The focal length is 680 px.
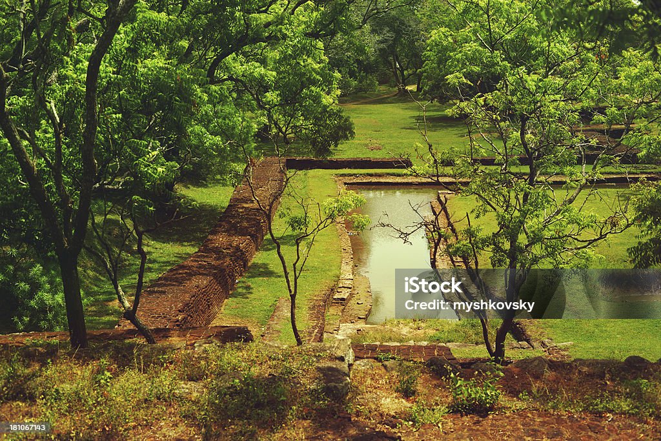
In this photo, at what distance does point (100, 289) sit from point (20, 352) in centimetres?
692

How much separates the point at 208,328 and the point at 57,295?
12.5 feet

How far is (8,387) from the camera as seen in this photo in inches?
290

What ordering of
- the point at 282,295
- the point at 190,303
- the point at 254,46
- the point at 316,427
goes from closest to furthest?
1. the point at 316,427
2. the point at 190,303
3. the point at 282,295
4. the point at 254,46

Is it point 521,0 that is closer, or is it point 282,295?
point 282,295

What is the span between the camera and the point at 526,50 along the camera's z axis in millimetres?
18109

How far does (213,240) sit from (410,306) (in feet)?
16.6

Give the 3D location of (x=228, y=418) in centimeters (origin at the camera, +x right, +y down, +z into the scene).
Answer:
(-105, 204, 704)

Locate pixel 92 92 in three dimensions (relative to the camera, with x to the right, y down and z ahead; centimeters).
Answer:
(-267, -144, 767)

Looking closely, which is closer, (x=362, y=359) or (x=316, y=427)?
(x=316, y=427)

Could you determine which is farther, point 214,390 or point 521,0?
point 521,0

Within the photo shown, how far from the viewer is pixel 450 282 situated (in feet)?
51.6

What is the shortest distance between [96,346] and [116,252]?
28.4ft

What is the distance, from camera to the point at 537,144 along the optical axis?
13641mm

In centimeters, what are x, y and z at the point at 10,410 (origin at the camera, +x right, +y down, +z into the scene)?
(-327, 194, 700)

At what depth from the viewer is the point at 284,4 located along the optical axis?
18203 mm

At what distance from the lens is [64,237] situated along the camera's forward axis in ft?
27.4

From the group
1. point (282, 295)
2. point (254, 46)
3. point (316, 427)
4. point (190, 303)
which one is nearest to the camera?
point (316, 427)

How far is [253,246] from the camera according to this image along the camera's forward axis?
58.5 feet

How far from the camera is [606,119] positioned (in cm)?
1474

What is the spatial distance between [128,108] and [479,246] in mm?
5984

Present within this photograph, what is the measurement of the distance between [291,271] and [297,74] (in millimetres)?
5042

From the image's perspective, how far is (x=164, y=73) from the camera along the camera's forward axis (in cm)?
1146
